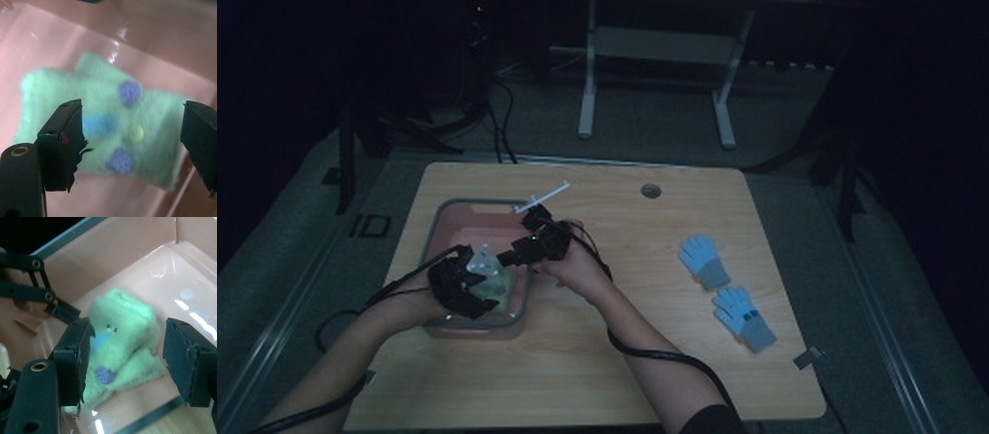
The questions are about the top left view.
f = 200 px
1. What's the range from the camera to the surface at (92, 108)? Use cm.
~10.9 cm.
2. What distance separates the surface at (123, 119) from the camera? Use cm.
~10.9 cm.
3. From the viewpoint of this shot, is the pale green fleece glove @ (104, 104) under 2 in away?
No.
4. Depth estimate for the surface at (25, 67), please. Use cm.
~19.4 cm.
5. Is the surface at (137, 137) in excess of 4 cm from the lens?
Yes.
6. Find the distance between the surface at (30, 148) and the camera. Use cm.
~6.9 cm.
